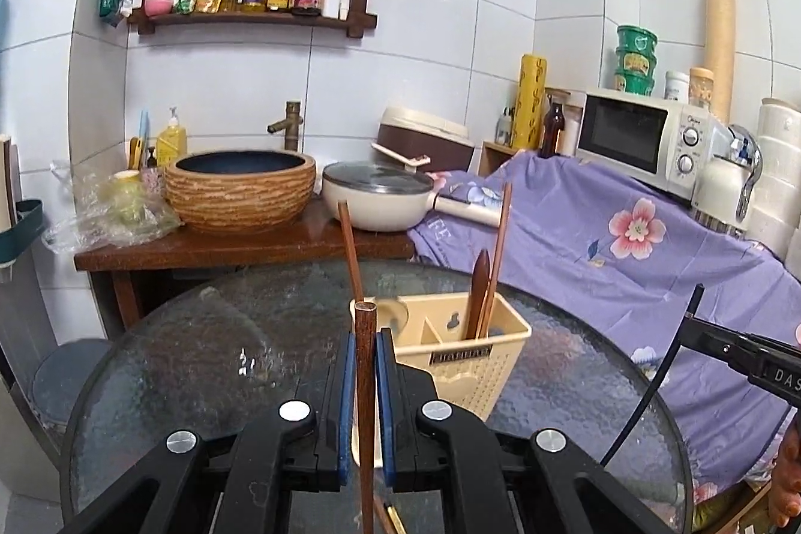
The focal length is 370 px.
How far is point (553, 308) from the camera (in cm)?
62.0
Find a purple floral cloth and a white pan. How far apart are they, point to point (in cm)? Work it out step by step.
Purple floral cloth: at (609, 249), depth ≈ 78.5 cm
White pan: at (378, 195), depth ≈ 81.5 cm
Difference across the image ≈ 59.7 cm
Depth difference = 81.5 - 78.5 = 3.0 cm
Total distance = √(difference across the image² + depth difference²) = √(59.7² + 3.0²) = 59.8 cm
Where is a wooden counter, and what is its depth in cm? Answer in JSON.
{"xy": [237, 249], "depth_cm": 73.4}
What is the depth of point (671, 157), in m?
0.693
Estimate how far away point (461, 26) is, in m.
1.144
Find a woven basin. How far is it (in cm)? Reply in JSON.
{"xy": [240, 189], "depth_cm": 72.4}
